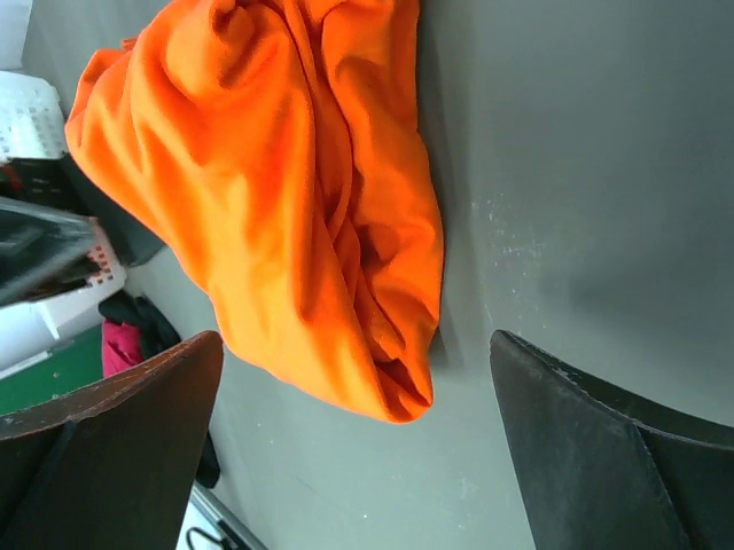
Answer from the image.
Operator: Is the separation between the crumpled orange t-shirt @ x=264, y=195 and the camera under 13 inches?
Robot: Yes.
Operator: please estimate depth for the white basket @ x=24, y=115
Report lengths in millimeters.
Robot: 526 millimeters.
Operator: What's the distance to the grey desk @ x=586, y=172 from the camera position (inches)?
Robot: 5.3 inches.
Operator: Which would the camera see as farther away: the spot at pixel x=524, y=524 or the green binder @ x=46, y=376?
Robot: The green binder @ x=46, y=376.
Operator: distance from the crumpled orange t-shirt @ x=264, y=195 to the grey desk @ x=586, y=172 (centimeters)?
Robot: 10.7 centimeters.
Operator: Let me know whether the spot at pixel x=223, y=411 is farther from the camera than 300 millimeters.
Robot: Yes.
